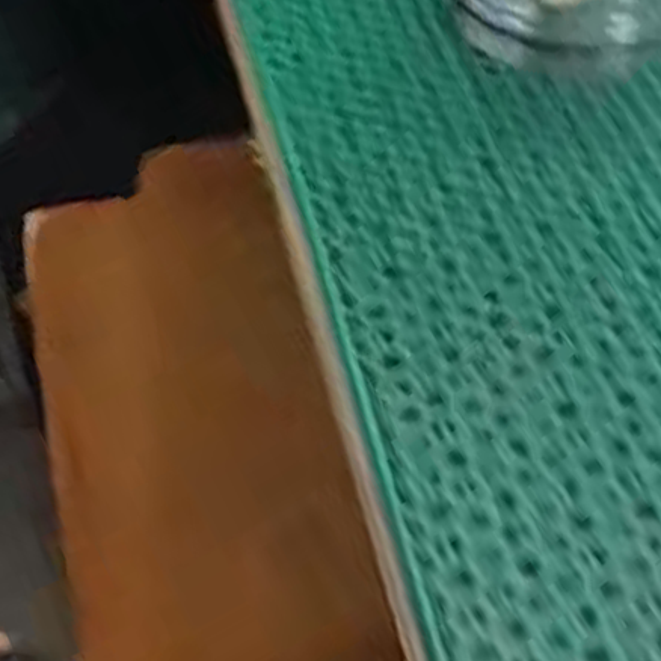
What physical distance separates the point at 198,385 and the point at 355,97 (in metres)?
0.611

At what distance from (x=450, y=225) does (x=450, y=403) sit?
0.085 metres

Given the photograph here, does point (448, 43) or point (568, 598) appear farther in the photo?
point (448, 43)

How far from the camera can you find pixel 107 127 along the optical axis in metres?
1.201

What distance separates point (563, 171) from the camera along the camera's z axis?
43.6 centimetres

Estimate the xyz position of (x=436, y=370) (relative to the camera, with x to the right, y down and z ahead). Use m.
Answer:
(0.036, 0.014, 0.371)

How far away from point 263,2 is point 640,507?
31.3 cm

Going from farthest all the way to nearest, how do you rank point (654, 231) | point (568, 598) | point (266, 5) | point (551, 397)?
point (266, 5)
point (654, 231)
point (551, 397)
point (568, 598)

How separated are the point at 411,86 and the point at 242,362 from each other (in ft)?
1.946

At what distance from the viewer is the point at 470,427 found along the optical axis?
1.164 feet

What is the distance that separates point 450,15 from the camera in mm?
509

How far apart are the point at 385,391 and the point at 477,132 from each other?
0.142m

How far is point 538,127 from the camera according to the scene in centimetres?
45.4

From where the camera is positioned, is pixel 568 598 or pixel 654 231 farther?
pixel 654 231

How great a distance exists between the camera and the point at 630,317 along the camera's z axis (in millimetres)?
386

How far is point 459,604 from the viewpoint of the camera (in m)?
0.316

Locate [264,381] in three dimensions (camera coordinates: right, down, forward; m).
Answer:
(-0.064, 0.049, 1.059)

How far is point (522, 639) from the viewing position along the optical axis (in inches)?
12.18

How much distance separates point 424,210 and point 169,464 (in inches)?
28.34

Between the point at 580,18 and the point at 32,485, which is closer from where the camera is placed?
the point at 580,18

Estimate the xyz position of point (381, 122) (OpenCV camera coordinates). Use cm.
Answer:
(2.1, -8.7, 45.5)

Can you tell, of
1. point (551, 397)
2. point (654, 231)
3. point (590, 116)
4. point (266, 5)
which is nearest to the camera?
point (551, 397)

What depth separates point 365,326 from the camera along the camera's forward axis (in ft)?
1.269
